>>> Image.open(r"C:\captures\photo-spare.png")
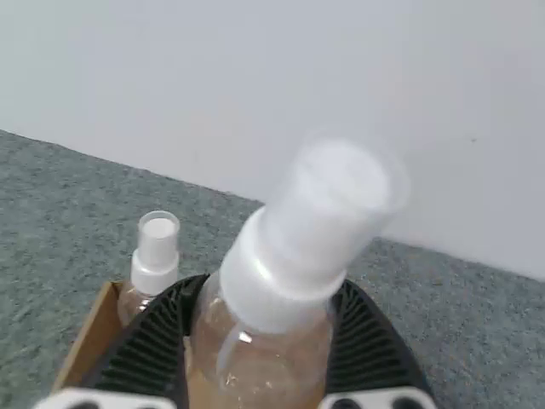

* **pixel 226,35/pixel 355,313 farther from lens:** Pixel 226,35.
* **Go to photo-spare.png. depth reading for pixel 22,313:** 13 in.
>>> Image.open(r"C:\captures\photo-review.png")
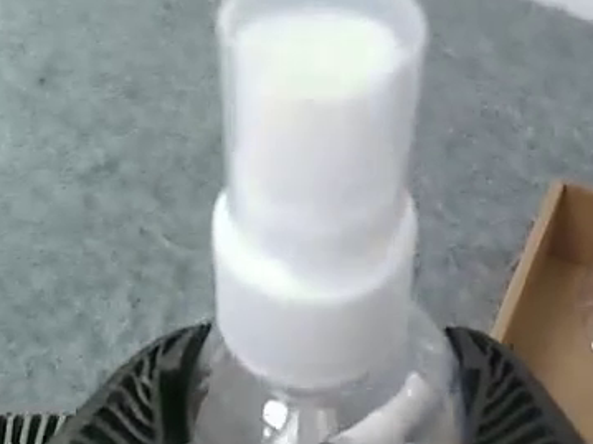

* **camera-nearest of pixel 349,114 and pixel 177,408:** Pixel 349,114.
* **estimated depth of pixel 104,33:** 20 in.
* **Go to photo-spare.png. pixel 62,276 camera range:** 14 in.
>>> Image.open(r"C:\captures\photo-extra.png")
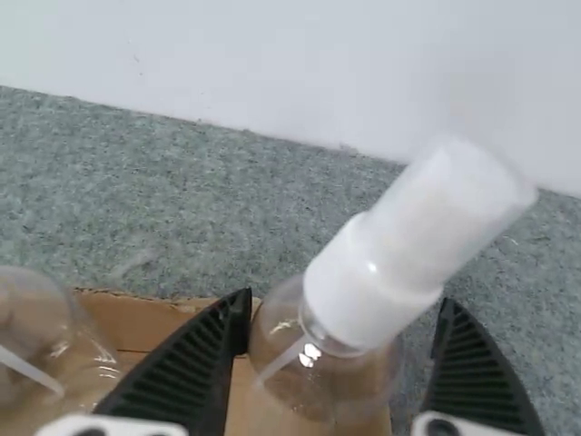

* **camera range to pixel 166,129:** 12 in.
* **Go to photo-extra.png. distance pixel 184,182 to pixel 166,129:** 2 in.
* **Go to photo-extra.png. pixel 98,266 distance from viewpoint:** 10 in.
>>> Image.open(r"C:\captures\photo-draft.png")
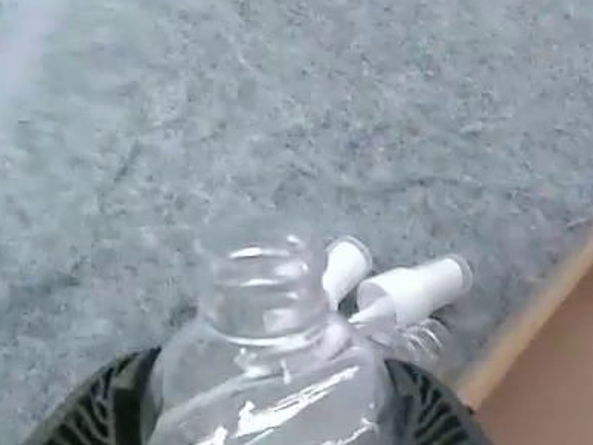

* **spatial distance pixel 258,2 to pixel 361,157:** 4 in.
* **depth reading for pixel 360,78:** 14 in.
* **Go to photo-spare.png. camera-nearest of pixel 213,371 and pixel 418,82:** Pixel 213,371.
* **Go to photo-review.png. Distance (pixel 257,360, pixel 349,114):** 2 in.
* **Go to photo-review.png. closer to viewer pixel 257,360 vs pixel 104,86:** Pixel 257,360.
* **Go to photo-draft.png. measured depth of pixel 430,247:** 12 in.
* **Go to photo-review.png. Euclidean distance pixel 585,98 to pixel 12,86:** 15 in.
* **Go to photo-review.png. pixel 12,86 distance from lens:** 19 in.
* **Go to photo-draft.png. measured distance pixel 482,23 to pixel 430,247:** 6 in.
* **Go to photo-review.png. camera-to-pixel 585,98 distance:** 19 in.
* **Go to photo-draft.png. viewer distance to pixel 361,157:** 13 in.
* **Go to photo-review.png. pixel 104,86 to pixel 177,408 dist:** 15 in.
